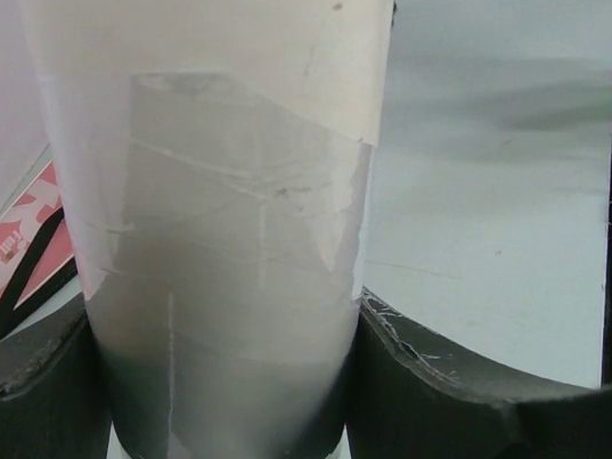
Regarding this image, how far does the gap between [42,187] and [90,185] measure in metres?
0.64

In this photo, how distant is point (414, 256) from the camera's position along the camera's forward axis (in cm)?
43.4

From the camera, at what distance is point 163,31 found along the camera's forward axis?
0.06 metres

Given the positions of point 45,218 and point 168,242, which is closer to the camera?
point 168,242

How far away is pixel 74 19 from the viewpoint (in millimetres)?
57

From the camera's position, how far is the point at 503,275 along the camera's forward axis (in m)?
0.41

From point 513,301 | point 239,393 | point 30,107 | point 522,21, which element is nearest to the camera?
point 239,393

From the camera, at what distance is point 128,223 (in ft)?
0.23

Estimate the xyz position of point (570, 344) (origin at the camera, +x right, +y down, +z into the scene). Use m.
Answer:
(0.180, 0.079, 0.363)

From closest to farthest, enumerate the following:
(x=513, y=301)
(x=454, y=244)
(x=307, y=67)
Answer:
(x=307, y=67)
(x=513, y=301)
(x=454, y=244)

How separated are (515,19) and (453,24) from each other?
6.5 cm

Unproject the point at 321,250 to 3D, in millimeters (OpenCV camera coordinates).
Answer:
(2, 3, 82)

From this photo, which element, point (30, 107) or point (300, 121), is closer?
point (300, 121)

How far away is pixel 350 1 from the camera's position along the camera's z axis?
6.5 centimetres

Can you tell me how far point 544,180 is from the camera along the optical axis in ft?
1.46

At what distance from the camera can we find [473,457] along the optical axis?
2.55 inches

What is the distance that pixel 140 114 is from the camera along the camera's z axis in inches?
2.42

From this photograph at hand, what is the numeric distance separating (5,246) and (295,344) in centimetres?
61.5

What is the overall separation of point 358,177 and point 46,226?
1.929ft

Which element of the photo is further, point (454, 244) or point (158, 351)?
point (454, 244)

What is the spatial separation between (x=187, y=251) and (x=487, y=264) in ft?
1.24

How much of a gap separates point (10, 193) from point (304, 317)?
738 mm

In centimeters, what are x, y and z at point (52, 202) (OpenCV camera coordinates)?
(-32.6, -3.5, 59.4)
